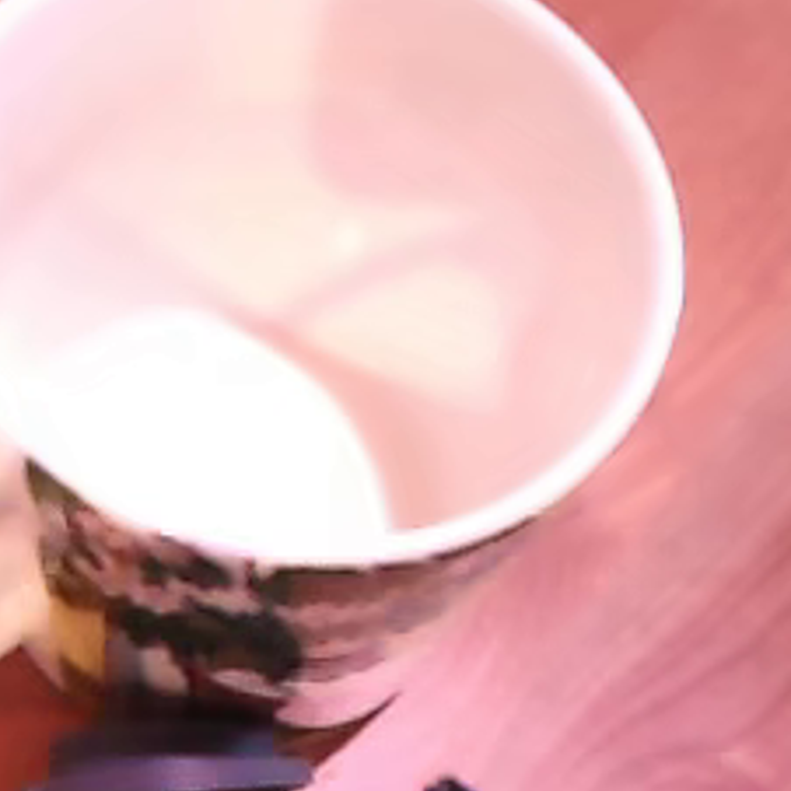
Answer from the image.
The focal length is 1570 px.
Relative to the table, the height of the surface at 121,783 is 3.5cm.
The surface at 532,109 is 7.1cm above the table.
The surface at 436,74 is 6.7cm above the table.
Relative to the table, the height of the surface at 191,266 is 2.0cm.
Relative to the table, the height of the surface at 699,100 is 0.0cm.
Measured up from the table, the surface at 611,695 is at 0.0cm.
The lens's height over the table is 21.2cm.
